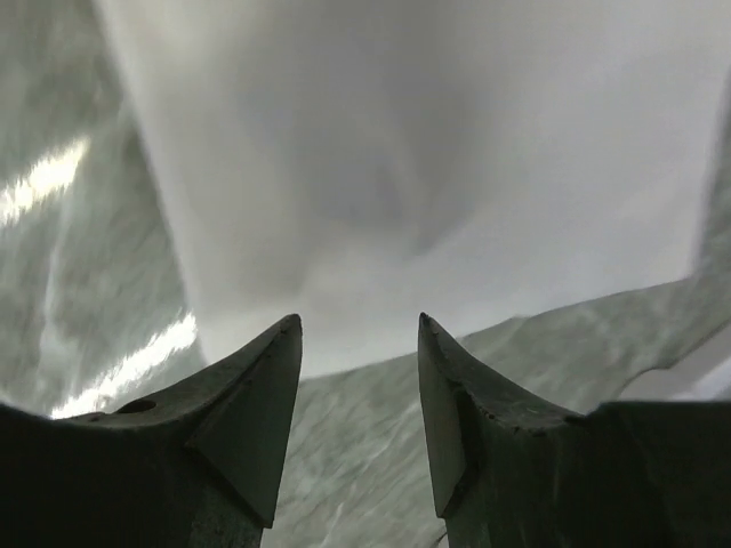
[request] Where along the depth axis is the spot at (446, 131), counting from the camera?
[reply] 189 mm
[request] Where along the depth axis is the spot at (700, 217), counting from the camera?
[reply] 263 mm
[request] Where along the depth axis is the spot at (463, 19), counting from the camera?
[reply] 173 mm
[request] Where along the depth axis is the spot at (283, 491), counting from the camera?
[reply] 236 mm
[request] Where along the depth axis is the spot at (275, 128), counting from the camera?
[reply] 166 mm
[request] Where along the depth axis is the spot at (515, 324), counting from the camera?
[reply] 246 mm
